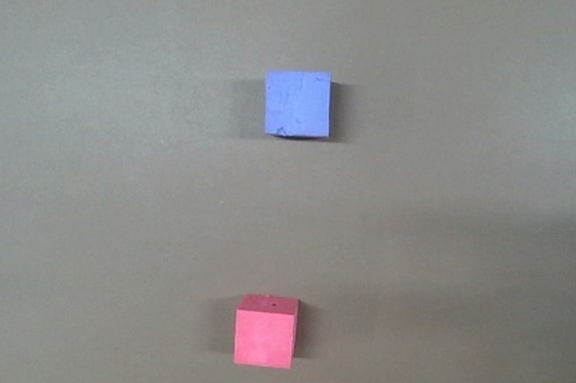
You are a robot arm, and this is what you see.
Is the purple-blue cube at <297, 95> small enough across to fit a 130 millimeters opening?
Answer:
Yes.
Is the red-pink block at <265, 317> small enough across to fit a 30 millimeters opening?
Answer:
No.
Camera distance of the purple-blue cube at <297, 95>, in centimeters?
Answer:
50.9 centimeters.
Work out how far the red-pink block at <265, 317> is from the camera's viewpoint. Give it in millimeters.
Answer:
550 millimeters.
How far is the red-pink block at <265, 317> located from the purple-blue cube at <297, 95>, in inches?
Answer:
8.7 inches.
